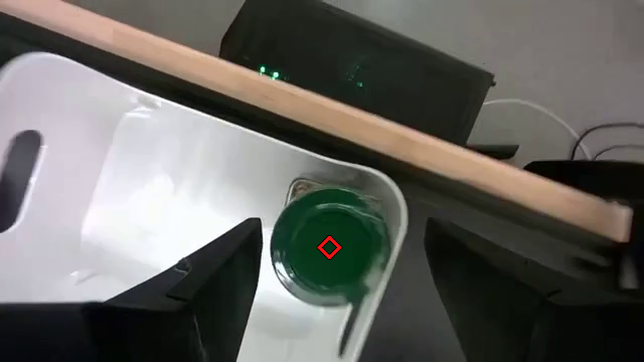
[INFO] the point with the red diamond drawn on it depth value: 12.0cm
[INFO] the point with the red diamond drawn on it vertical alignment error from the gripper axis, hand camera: down: 1.0cm
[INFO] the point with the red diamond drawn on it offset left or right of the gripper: left: 0.7cm
